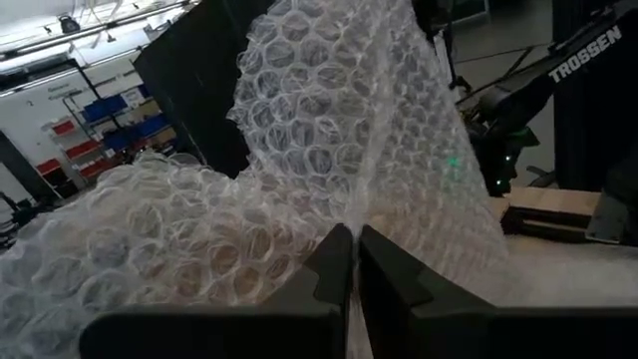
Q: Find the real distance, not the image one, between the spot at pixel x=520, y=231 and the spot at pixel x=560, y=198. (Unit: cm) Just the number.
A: 16.8
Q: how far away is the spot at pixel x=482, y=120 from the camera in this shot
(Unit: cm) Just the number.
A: 49.4
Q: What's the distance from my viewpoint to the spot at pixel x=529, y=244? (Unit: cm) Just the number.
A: 66.3
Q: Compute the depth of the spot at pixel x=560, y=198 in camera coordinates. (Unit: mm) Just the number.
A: 769
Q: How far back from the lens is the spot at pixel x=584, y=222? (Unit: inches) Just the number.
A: 26.3
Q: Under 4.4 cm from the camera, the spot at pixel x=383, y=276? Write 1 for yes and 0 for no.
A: 0
